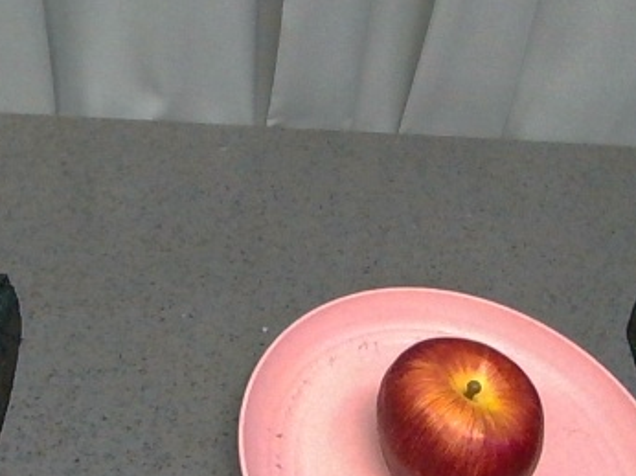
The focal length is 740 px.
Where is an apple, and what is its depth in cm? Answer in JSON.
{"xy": [462, 423], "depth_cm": 33.5}
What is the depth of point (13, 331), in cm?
9.8
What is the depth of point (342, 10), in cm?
62.6
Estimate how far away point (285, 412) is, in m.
0.41
